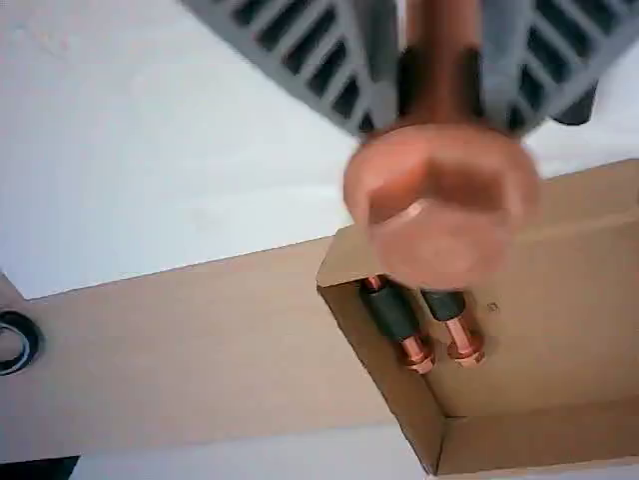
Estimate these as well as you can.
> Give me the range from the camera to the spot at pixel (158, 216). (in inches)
15.8 in
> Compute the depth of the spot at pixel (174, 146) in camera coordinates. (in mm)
375 mm
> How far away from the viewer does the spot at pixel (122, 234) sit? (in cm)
41.1 cm
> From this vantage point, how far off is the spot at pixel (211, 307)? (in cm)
38.1 cm
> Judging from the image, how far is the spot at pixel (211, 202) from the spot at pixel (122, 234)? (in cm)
9.1 cm
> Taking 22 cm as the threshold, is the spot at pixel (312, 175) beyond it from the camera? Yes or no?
Yes
